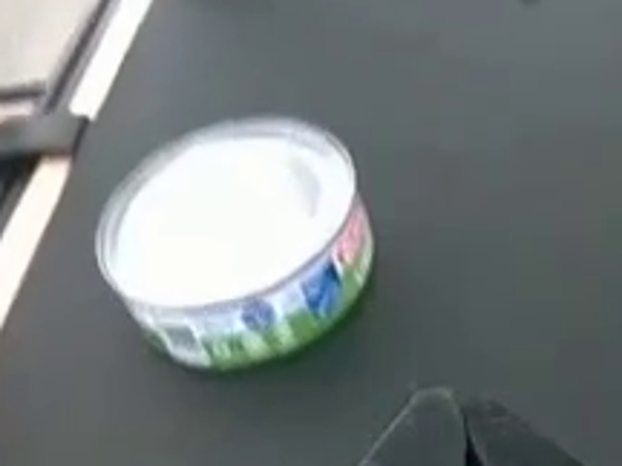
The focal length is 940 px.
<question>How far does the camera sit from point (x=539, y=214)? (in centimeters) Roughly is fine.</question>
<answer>About 31 centimeters.</answer>
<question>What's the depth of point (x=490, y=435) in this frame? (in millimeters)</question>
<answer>About 89 millimeters.</answer>
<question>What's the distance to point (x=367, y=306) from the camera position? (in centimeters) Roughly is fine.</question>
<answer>About 30 centimeters.</answer>
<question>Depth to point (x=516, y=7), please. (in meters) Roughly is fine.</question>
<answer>About 0.40 meters.</answer>
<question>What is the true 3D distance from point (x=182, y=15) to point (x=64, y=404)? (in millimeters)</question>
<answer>About 231 millimeters.</answer>
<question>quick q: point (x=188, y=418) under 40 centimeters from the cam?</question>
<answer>Yes.</answer>
